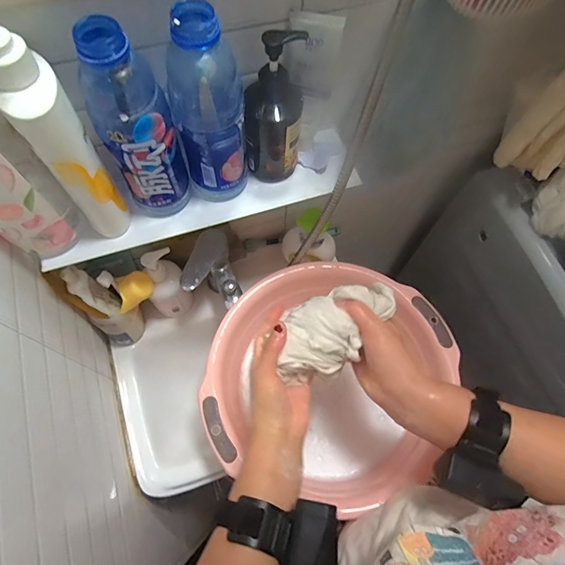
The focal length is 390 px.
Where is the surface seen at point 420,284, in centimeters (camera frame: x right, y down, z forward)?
(32.5, 0.5, 90.7)

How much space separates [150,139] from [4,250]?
21.1 centimetres

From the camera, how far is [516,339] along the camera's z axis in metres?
0.755

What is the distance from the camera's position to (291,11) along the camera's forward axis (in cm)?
37.0

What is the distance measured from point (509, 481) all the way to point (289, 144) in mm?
398

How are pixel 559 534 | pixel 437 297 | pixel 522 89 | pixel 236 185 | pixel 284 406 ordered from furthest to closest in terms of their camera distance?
pixel 437 297, pixel 522 89, pixel 236 185, pixel 284 406, pixel 559 534

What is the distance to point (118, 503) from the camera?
507mm

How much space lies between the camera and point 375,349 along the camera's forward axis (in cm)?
39.5

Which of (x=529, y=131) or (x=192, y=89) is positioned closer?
(x=192, y=89)

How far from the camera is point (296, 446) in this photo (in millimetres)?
393

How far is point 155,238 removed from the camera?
453mm

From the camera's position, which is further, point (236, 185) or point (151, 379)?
point (151, 379)

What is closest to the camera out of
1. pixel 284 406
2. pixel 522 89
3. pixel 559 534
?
pixel 559 534

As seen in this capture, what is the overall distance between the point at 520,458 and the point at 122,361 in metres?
0.573

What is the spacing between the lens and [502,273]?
2.416 feet

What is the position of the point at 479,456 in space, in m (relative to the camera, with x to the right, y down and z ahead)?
(0.180, 0.160, 0.353)

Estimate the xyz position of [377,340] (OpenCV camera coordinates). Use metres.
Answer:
(0.098, 0.059, 0.395)

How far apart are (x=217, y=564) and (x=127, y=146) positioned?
0.373 meters

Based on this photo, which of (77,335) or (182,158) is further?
(77,335)

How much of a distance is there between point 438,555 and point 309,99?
464mm

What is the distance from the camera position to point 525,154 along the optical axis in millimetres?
559

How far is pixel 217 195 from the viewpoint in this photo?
467mm

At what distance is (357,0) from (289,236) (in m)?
0.362
